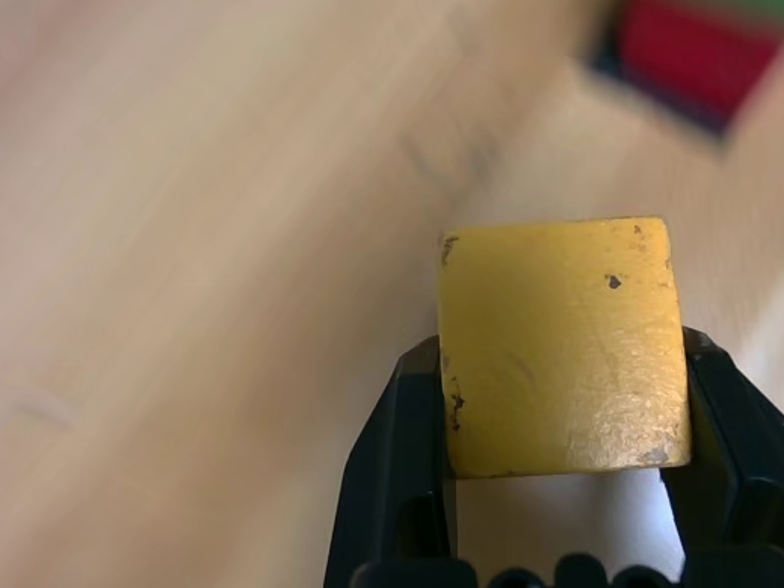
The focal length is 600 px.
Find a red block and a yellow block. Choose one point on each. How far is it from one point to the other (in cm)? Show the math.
Red block: pixel (682, 53), depth ≈ 16.7 cm
Yellow block: pixel (564, 366), depth ≈ 10.0 cm
Gap in the image plane ≈ 9.4 cm
Depth gap = 16.7 − 10.0 = 6.7 cm
Straight-line distance = √(gap in the image plane² + depth gap²) = √(9.4² + 6.7²) = 11.5 cm
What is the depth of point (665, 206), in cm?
16.7
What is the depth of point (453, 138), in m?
0.174
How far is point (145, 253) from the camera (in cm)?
17.2
